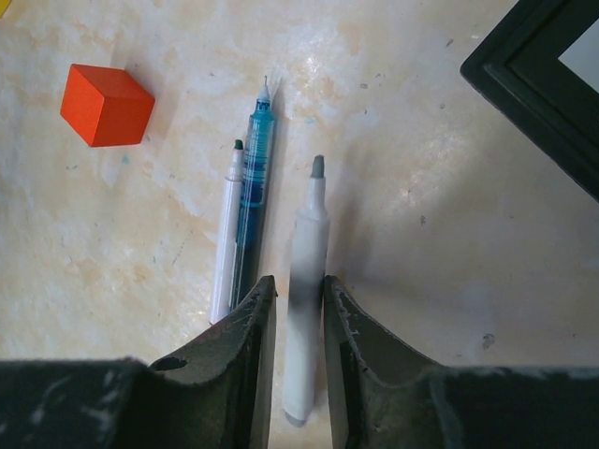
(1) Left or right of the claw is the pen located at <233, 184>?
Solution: Left
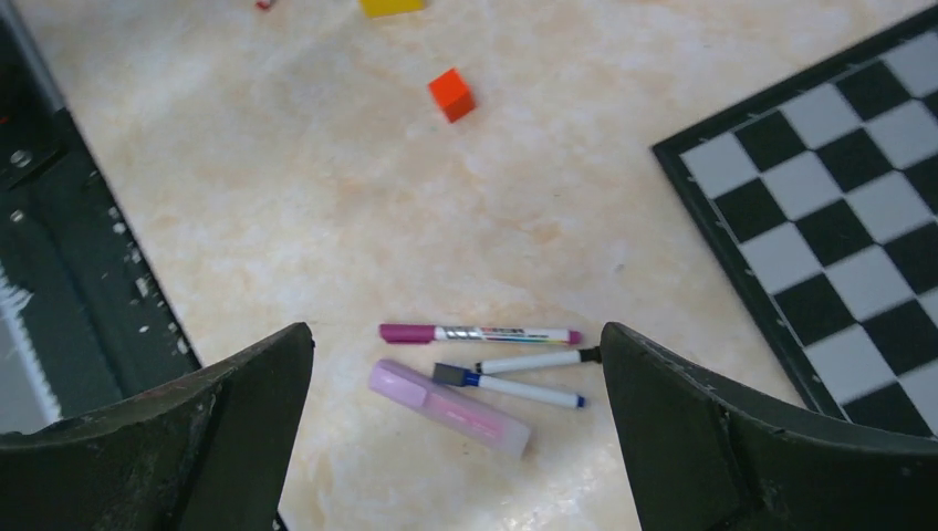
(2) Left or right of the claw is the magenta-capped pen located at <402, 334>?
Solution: Left
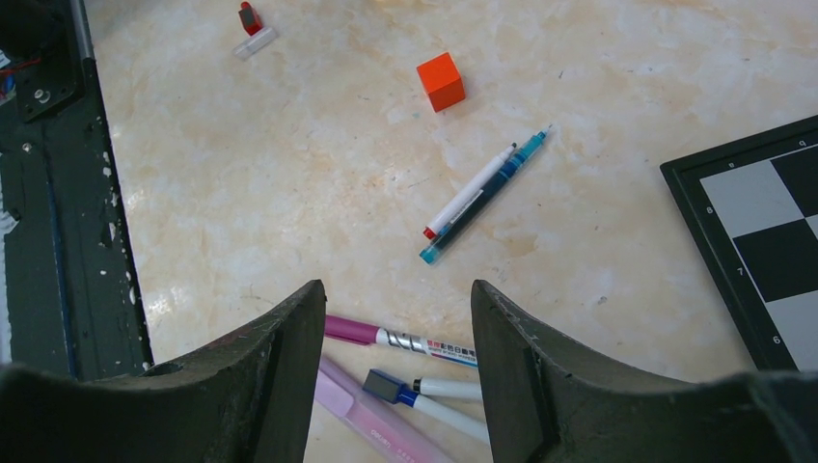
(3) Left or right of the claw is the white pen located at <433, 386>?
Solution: Right
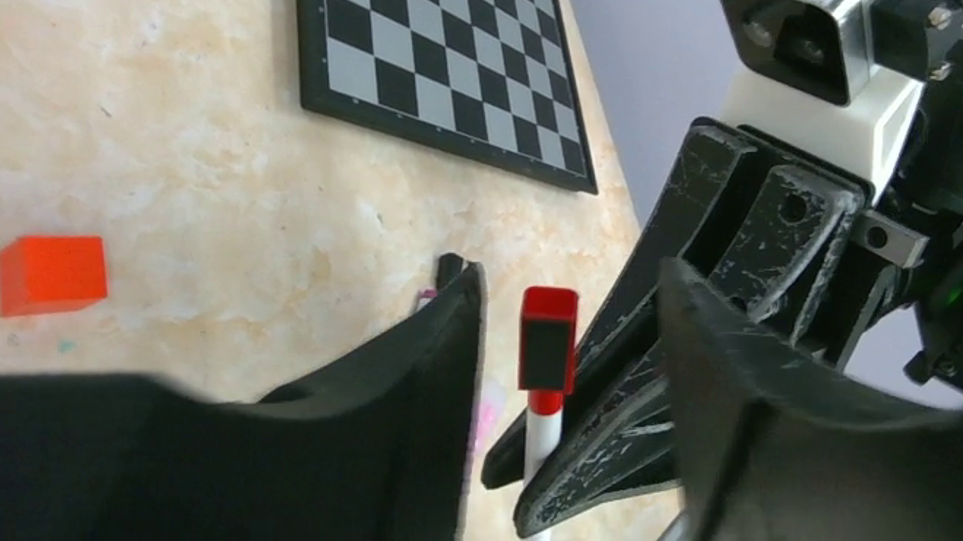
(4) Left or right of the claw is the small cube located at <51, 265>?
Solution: Left
